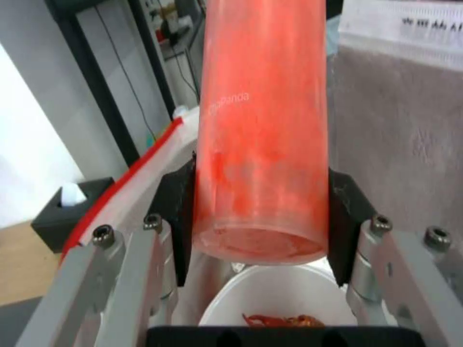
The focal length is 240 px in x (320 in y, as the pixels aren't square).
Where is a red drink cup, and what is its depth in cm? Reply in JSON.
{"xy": [263, 145], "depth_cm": 9.0}
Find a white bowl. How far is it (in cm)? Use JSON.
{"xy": [275, 299], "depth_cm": 36.0}
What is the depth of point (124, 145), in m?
0.866
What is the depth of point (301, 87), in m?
0.096
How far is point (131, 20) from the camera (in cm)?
118.0
